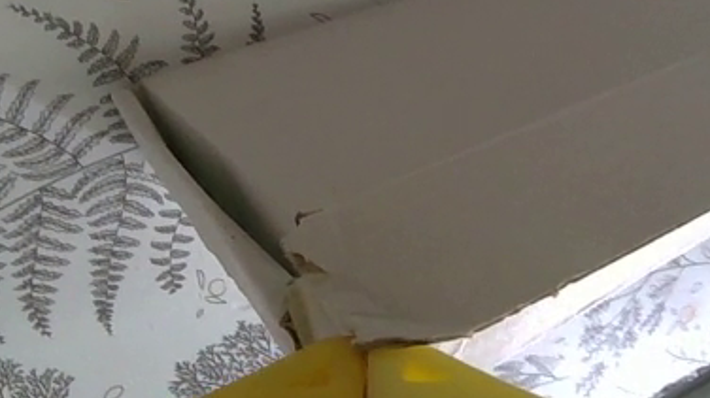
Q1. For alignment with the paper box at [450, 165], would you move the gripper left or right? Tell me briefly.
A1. Right!

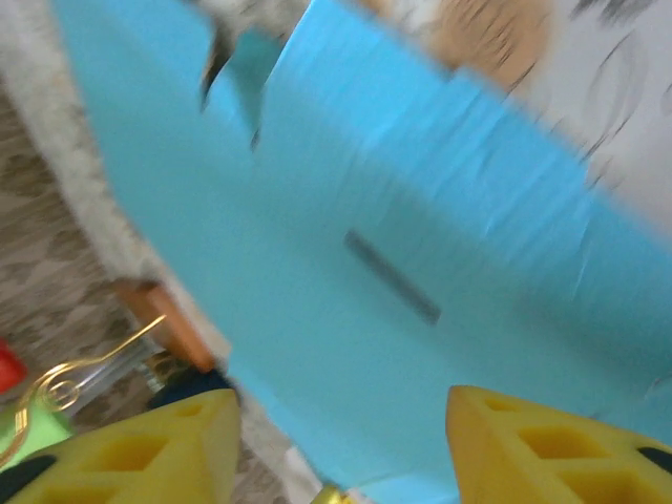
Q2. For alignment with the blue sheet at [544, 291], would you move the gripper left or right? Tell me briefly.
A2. Right!

